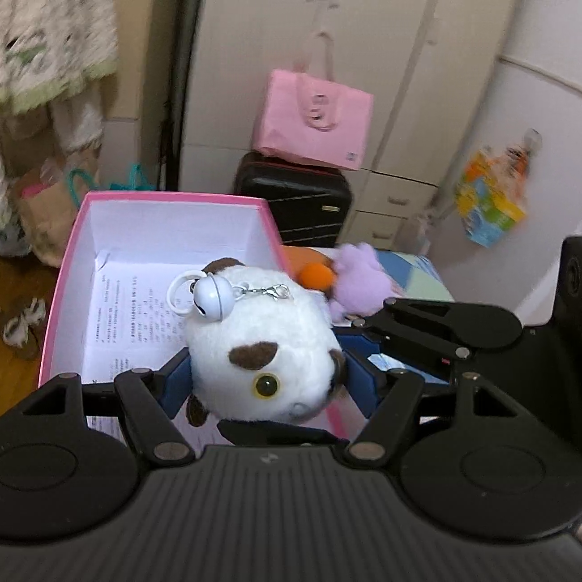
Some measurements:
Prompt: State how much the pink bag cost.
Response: Can't tell from the photo.

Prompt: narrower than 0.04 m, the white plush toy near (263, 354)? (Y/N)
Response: N

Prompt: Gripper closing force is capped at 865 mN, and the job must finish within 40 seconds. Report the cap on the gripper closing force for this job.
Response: 865 mN

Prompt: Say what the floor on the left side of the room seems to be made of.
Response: The floor seems to be made of wood.

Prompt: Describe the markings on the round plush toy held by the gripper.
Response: It is white with dark brown patches.

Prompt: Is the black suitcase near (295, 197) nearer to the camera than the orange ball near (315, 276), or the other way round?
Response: the orange ball

